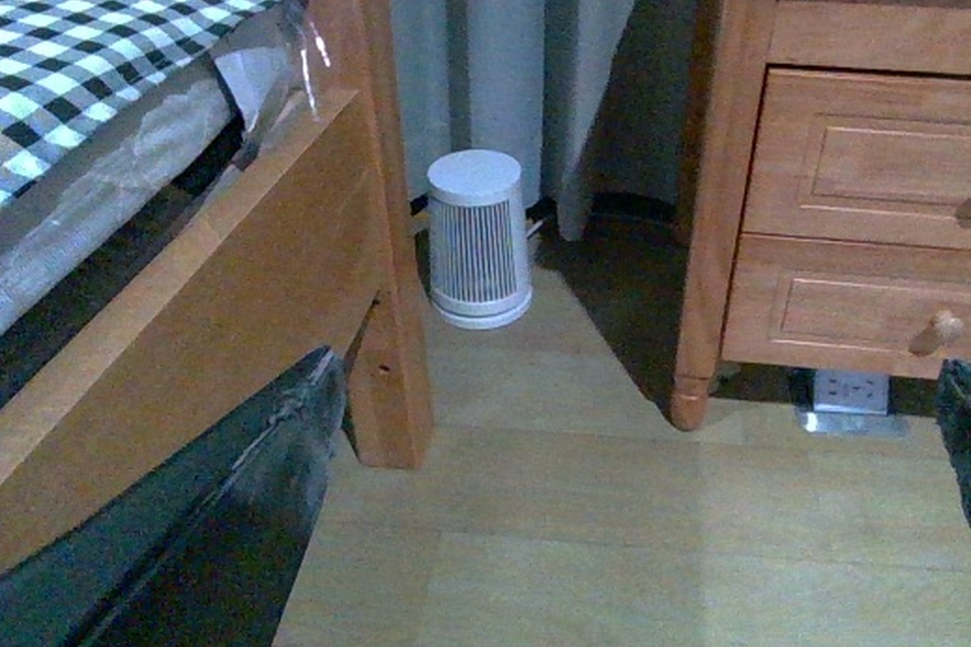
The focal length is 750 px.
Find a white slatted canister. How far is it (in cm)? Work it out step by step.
Position in the image: (476, 242)
Opposite edges: (472, 149), (483, 328)
Size in pixels = √((483 − 472)² + (328 − 149)²) = 179 px
True size ≈ 22.1 cm
Distance = focal length × true size ÷ size in pixels = 750 × 22.1 ÷ 179 = 92.6 cm
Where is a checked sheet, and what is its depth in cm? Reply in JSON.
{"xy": [105, 27], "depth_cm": 32.1}
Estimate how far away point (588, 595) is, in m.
0.638
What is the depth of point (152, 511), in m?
0.070
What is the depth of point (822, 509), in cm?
70.8
